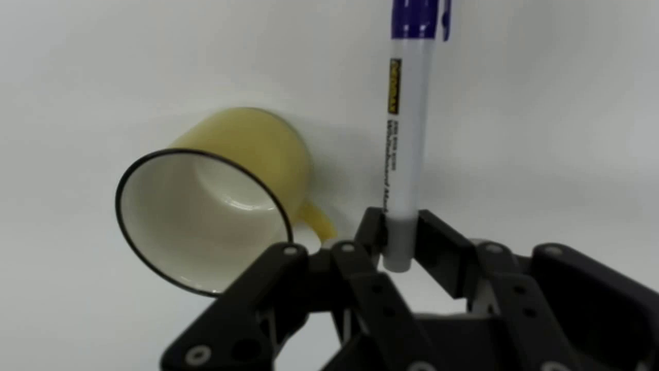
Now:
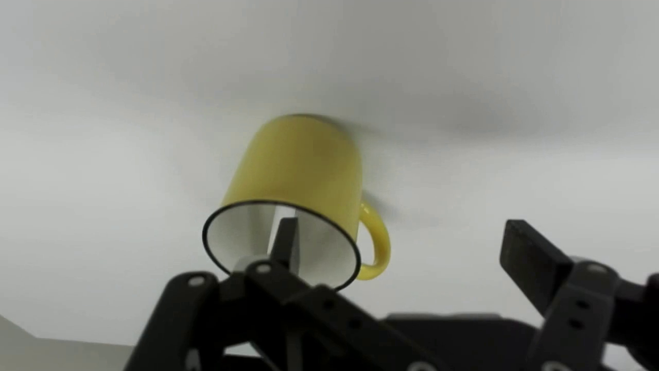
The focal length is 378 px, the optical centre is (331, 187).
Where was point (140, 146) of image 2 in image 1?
[86, 150]
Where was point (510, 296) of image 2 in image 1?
hidden
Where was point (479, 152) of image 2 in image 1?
[434, 147]
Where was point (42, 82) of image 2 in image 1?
out of view
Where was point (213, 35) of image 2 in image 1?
[161, 19]
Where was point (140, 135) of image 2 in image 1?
[86, 136]
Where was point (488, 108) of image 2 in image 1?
[437, 93]
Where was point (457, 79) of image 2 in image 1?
hidden
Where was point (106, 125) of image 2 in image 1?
[53, 125]
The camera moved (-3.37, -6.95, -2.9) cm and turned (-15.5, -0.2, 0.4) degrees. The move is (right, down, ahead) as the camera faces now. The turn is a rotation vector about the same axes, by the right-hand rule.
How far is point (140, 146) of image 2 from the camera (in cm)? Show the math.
Same point in image 1: (86, 150)
Lens distortion: small
With the camera's turn undone = (86, 150) rotated by (15.5, 0.2, -0.4) degrees = (71, 43)
Disparity in y = 43 − 146 = -103 px
Pixels from centre = 43 − 187 = -144 px
Depth = (focal length × move down − pixels from centre × move ahead) / disparity = (378 × (-6.95) − (-144) × (-2.9)) / (-103) = (-2627.1 − 417.6) / (-103) = -3044.7 / (-103) = 29.6 cm
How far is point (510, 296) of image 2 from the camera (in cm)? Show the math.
Same point in image 1: hidden, so can't triangulate
Depth by eye ≈ 40.0 cm
